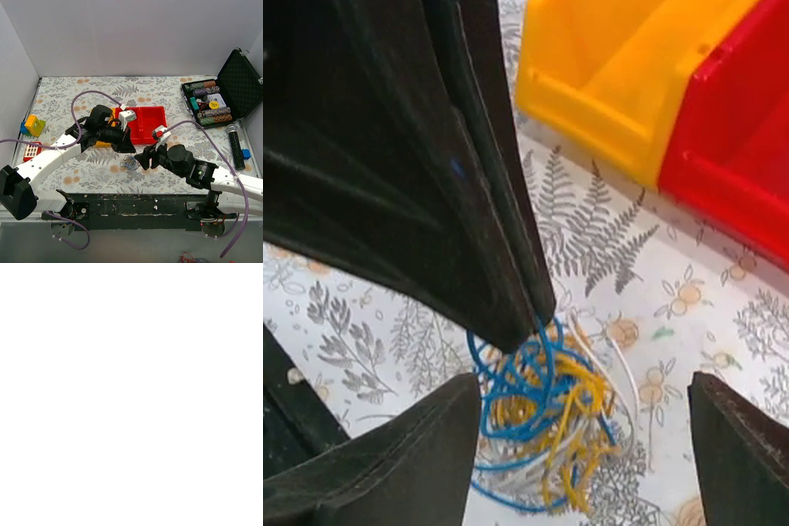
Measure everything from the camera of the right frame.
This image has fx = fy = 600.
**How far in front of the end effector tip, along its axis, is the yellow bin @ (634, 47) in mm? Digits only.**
326

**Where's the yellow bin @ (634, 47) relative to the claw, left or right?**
right

